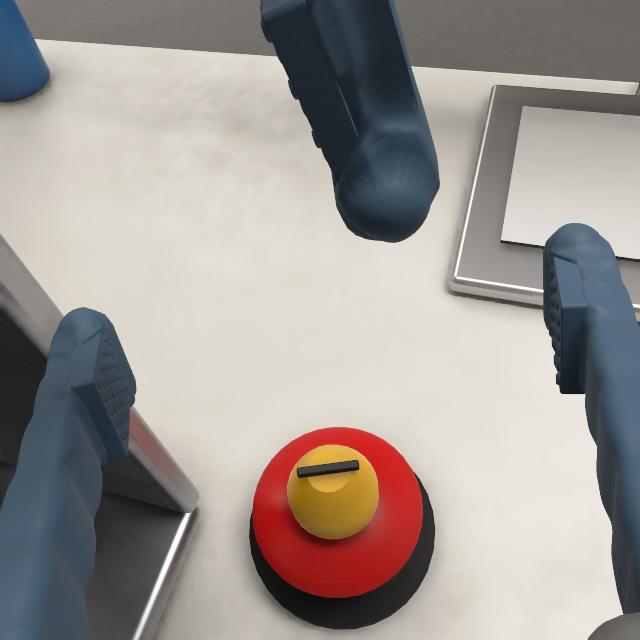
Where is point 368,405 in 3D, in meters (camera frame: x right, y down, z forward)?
(0.031, 0.055, 0.379)

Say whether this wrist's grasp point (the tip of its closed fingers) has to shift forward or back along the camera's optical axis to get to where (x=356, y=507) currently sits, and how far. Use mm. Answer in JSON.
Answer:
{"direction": "forward", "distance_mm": 89}

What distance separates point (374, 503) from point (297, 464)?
0.041 metres

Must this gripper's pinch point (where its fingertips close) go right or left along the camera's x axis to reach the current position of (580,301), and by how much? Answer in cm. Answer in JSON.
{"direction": "right", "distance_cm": 5.6}

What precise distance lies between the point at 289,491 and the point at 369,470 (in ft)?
0.129

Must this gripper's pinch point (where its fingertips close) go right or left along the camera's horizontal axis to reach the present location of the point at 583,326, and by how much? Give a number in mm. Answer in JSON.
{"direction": "right", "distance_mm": 57}

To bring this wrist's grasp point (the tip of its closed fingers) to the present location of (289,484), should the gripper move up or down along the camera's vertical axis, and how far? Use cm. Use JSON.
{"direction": "down", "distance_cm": 8.1}

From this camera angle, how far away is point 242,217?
491 millimetres

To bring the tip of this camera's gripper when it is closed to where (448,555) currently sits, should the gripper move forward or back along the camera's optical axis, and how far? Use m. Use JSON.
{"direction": "forward", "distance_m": 0.145}

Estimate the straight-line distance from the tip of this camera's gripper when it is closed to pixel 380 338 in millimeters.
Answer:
235

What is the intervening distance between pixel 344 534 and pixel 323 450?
4.0cm

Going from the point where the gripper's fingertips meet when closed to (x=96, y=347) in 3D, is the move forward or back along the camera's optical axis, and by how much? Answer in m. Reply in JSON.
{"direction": "back", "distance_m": 0.020}

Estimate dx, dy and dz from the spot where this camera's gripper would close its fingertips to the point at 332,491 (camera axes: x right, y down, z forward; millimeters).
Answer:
(3, 77, 82)

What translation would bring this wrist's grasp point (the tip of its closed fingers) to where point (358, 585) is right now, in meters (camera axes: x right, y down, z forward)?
(0.016, 0.126, 0.099)

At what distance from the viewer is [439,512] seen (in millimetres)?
335

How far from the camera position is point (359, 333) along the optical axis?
41.2 centimetres

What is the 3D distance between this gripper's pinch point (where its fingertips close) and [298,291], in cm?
26.4

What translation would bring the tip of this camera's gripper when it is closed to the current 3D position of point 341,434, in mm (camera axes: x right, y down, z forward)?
(10, 64, 141)

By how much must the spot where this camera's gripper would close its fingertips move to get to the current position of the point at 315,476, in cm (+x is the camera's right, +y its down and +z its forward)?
(-0.4, 7.2, 8.7)

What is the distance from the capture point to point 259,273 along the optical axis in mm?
453
